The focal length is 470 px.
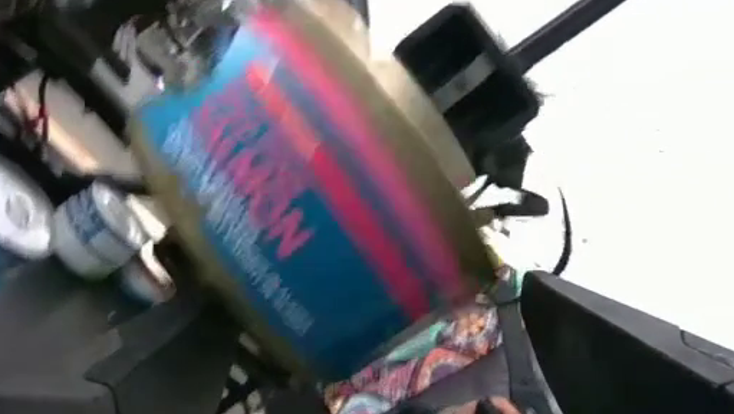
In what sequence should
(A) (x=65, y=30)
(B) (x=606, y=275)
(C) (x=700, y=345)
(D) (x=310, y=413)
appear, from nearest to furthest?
(C) (x=700, y=345) < (A) (x=65, y=30) < (D) (x=310, y=413) < (B) (x=606, y=275)

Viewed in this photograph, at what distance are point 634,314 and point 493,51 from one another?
0.153m

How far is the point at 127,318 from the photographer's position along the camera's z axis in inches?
19.39

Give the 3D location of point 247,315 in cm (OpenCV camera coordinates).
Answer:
(-2.1, 1.9, 8.1)

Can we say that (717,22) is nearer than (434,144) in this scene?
No

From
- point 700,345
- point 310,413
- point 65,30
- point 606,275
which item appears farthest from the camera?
point 606,275

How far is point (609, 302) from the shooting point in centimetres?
8.8

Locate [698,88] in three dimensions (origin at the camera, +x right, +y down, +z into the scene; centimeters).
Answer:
(181.3, -64.9, 263.0)

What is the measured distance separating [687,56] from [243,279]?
3275 millimetres

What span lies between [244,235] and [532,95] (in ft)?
0.578

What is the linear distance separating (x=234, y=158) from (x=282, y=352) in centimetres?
3.6

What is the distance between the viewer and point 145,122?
7.9 cm

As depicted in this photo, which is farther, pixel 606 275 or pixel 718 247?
pixel 606 275

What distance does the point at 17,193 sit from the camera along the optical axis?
1.107 feet

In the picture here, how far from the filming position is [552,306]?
94 millimetres

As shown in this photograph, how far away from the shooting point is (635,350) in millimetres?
72

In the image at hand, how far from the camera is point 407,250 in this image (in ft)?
0.260

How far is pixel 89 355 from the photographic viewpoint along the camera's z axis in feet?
0.208

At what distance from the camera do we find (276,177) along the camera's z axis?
0.075 metres

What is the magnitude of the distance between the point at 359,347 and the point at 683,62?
325.2 cm

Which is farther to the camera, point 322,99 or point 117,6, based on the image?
point 117,6

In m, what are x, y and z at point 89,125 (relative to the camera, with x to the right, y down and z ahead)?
(-0.469, -0.137, 0.758)

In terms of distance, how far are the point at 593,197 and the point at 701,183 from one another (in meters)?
0.558
